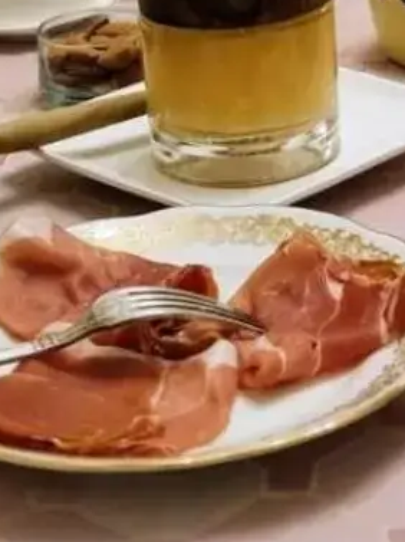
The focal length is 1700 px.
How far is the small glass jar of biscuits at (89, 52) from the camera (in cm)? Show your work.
Edge pixels: (37, 58), (141, 58)
True span ~ 6.9 cm
Apparent span = 141 - 37 = 104 px
Distance = focal length * true span / apparent span = 1700 * 6.9 / 104 = 112.8 cm
